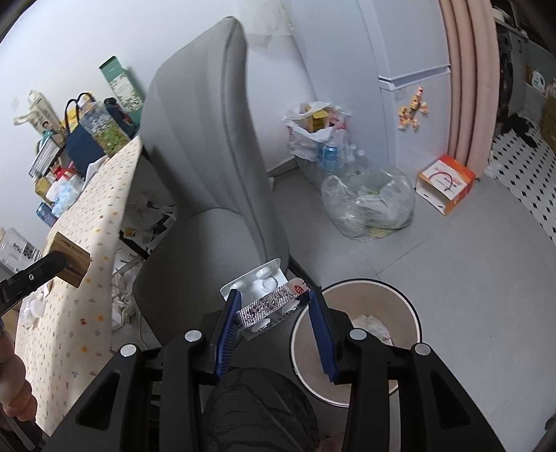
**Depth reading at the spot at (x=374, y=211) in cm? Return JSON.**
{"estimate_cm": 77.7}

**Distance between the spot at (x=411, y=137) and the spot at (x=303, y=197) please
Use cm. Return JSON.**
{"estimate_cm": 62.9}

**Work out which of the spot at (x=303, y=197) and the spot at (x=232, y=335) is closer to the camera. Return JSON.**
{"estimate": "spot at (x=232, y=335)"}

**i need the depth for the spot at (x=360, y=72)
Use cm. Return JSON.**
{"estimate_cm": 61.7}

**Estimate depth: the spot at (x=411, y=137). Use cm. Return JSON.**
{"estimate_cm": 70.7}

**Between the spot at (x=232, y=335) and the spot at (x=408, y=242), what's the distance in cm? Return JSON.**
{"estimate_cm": 91.8}

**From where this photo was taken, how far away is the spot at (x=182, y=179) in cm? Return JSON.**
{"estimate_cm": 59.7}

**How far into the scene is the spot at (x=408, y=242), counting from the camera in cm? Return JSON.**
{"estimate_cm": 81.3}

